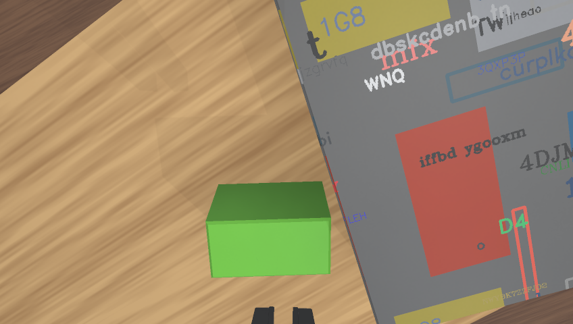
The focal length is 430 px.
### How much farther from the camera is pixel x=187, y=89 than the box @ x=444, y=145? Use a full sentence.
Along the depth axis, pixel x=187, y=89 lies beyond the box @ x=444, y=145 by 5.2 centimeters.

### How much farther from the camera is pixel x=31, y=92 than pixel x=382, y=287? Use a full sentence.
Along the depth axis, pixel x=31, y=92 lies beyond pixel x=382, y=287 by 3.5 centimeters.

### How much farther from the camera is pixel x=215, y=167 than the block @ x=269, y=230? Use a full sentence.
Along the depth axis, pixel x=215, y=167 lies beyond the block @ x=269, y=230 by 3.1 centimeters.

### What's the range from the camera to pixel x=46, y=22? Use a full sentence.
From the lens, pixel x=46, y=22 is about 16.9 centimeters away.

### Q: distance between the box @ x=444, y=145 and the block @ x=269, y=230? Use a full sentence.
The actual distance between the box @ x=444, y=145 and the block @ x=269, y=230 is close to 6.9 centimeters.

